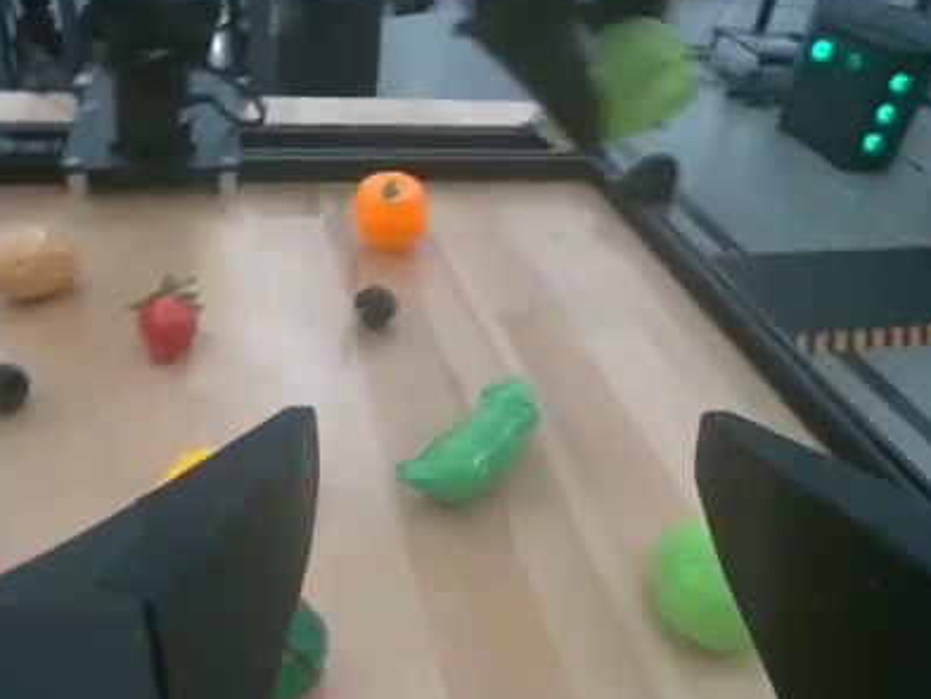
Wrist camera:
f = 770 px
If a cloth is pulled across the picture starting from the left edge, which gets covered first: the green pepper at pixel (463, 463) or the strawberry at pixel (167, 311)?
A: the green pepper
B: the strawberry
B: the strawberry
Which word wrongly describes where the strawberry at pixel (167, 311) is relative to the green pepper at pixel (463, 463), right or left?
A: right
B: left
A: right
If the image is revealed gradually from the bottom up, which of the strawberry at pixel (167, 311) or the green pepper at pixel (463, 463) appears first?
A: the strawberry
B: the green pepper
B: the green pepper
